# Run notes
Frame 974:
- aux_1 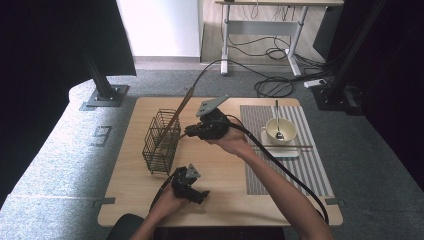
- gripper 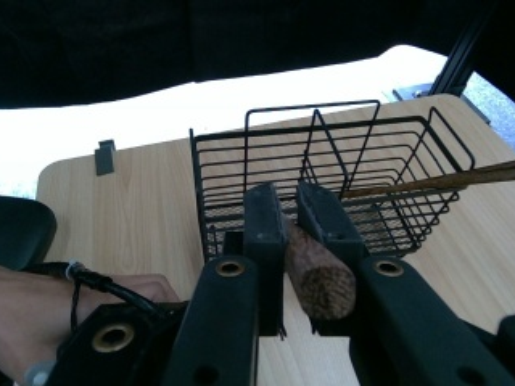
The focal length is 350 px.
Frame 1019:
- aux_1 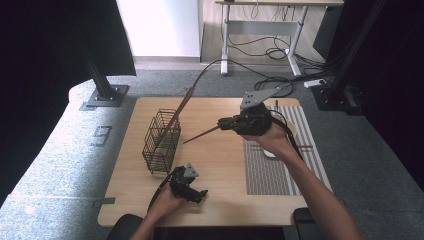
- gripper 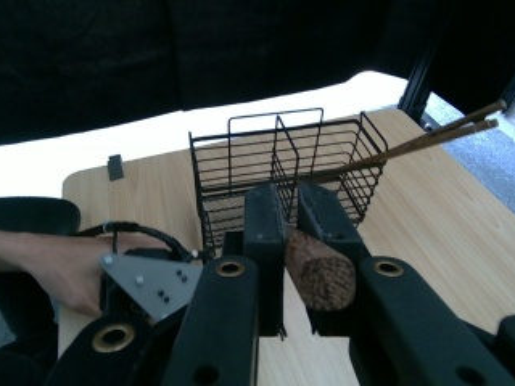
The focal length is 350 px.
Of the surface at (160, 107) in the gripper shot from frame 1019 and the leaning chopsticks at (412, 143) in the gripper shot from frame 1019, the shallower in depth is the leaning chopsticks at (412, 143) in the gripper shot from frame 1019.
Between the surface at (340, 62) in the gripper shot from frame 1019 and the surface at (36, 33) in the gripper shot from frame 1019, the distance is 1119 millimeters.
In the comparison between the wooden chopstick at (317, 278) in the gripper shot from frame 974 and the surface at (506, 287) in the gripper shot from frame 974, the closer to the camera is the wooden chopstick at (317, 278) in the gripper shot from frame 974.
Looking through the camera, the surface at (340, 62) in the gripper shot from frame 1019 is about 1497 millimeters away.
